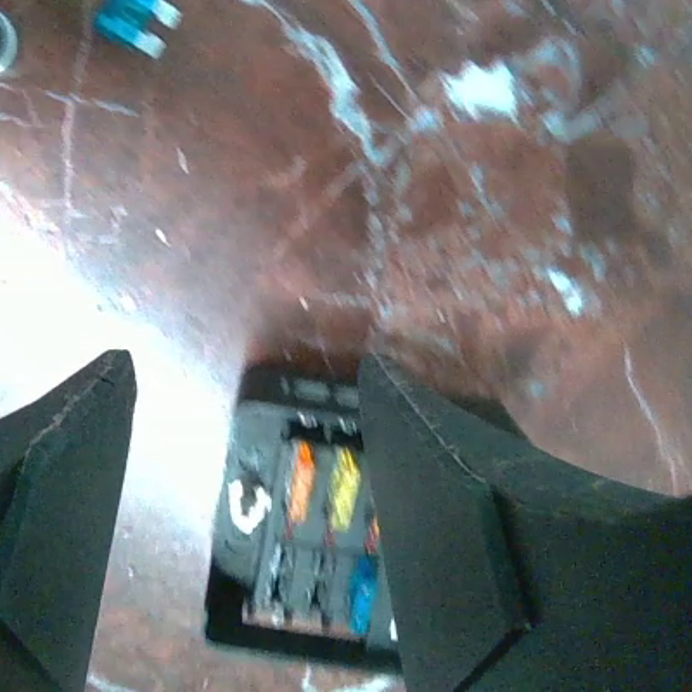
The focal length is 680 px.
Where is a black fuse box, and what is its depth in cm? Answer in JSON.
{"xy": [298, 583], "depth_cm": 20.6}
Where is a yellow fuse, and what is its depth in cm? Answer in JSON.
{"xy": [346, 474], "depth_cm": 19.5}
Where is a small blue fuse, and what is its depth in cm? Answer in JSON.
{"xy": [132, 7], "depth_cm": 18.7}
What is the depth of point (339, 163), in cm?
19.8
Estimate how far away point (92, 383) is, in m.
0.120
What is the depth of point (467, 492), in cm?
7.7
